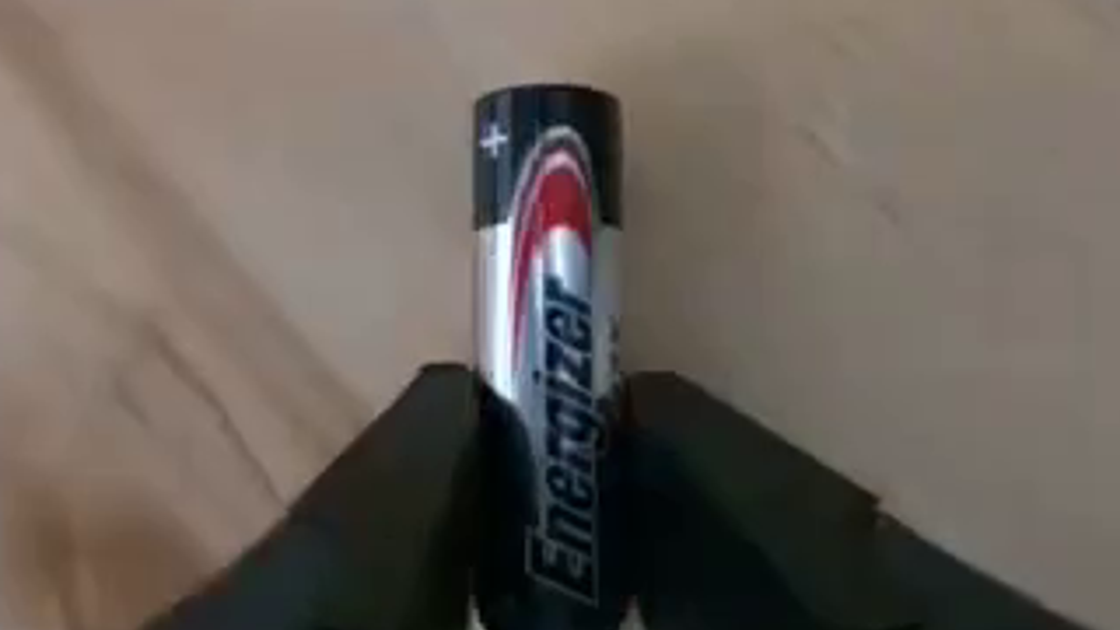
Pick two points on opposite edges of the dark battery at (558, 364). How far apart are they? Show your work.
Actual size ≈ 1.1 cm
Opposite edges: (477, 366), (614, 364)
Apparent size = sqrt((614 - 477)^2 + (366 - 364)^2) = 137 px
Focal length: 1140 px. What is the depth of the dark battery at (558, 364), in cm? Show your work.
Depth = focal length * actual size / apparent size = 1140 * 1.1 / 137 = 9.2 cm
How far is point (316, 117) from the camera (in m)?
0.116
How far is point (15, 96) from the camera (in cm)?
11.9
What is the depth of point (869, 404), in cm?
10.9
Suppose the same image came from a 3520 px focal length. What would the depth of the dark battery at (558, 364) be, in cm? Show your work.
Depth = focal length * actual size / apparent size = 3520 * 1.1 / 137 = 28.3 cm
